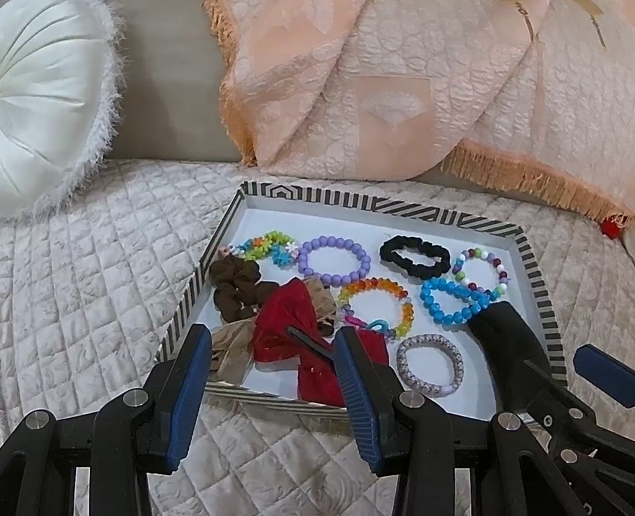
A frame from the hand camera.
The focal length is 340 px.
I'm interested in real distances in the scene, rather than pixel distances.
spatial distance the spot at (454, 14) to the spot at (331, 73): 185 mm
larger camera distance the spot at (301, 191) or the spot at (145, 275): the spot at (301, 191)
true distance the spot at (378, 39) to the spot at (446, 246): 257 mm
